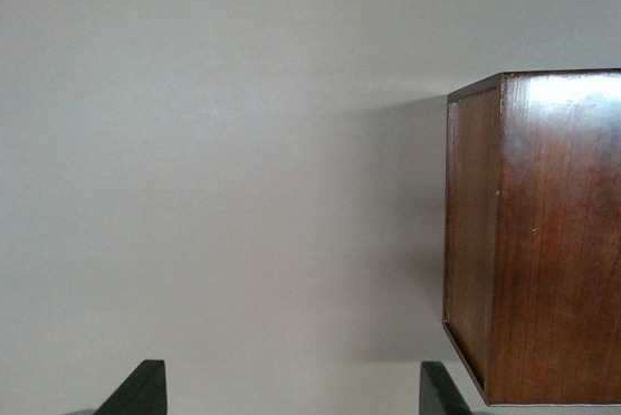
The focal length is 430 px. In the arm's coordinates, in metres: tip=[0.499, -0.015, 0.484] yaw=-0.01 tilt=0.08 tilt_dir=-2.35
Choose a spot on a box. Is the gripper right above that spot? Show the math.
Box: pixel (574, 237)
Where the gripper would land: (330, 215)
Gap right in the picture ≈ 0.246 m
Gap up in the picture ≈ 0.004 m
Picture right, in the arm's axes = (cos(yaw), sin(yaw)) = (cos(-0.01), sin(-0.01)) = (1.000, -0.010)
Picture up, in the arm's axes = (-sin(yaw), cos(yaw)) = (0.010, 1.000)
Move = gap right × picture right + gap up × picture up = 0.246 × (1.000, -0.010) + 0.004 × (0.010, 1.000) = (0.246, 0.002) m
New position = tip + move = (0.499, -0.015) + (0.246, 0.002) = (0.745, -0.013) m
Length of the move = √(0.246² + 0.002²) = 0.246 m
Lined up (within 0.02 m)? 0.246 ≥ 0.02, so no
